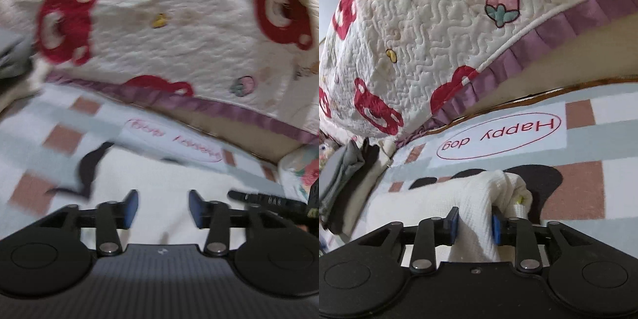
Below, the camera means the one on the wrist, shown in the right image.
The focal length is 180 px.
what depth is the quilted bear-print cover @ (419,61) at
Depth: 35.3 cm.
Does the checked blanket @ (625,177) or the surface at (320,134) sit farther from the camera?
The surface at (320,134), I'd say.
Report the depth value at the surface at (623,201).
13.3 cm.
